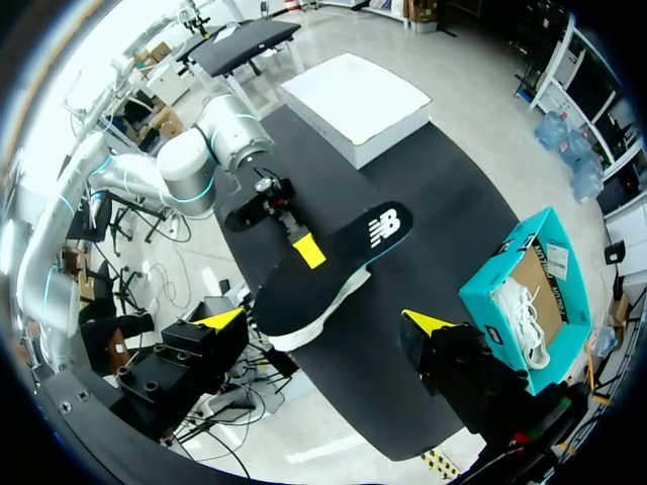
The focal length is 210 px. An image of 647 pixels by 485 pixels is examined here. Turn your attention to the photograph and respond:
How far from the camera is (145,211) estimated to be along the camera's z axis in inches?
54.88

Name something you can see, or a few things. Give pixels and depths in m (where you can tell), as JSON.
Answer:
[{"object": "open shoebox", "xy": [505, 304]}, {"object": "insole", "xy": [334, 265], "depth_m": 0.268}]

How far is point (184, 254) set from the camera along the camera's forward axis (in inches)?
59.27

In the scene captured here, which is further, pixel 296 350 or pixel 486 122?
pixel 486 122

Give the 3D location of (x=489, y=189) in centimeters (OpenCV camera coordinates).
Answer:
(45.8, -13.6, 45.5)

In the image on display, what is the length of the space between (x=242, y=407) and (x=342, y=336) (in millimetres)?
843

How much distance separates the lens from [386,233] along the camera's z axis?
0.897ft

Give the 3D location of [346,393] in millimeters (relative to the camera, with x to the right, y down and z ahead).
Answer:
(52, 383, 425)

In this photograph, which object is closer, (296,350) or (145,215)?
(296,350)

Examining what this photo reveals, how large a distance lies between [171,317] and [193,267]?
1.796 feet

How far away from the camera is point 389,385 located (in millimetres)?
410

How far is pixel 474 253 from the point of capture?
1.428ft

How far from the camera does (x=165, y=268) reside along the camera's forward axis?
5.025ft

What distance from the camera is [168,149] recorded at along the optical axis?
0.900 ft

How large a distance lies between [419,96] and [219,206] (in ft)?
2.209

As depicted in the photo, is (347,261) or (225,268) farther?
(225,268)

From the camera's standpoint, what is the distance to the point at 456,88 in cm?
138.9

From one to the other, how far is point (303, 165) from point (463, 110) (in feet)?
5.690
